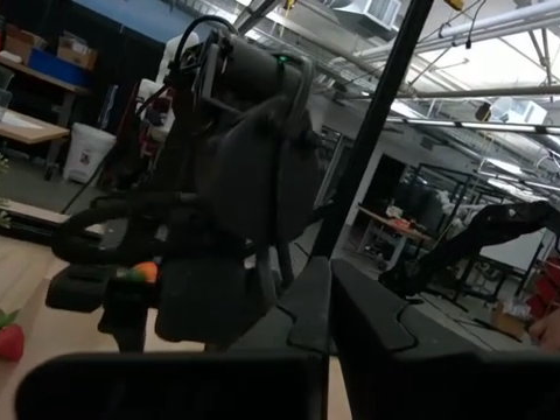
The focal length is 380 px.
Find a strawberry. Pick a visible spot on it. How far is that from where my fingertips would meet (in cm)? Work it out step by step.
Where the fingertips would meet: at (331, 279), depth: about 11.0 cm
Strawberry: at (5, 334), depth: about 37.6 cm
Forward = object depth - fingertip depth = 37.6 - 11.0 = 26.6 cm
Right of the fingertips: about -30.3 cm
Down from the fingertips: about 10.3 cm
Distance = sqrt(forward^2 + right^2 + down^2) = sqrt(26.6^2 + (-30.3)^2 + 10.3^2) = 41.6 cm
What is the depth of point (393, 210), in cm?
528.8
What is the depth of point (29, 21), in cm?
374.5
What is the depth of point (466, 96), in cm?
486.4
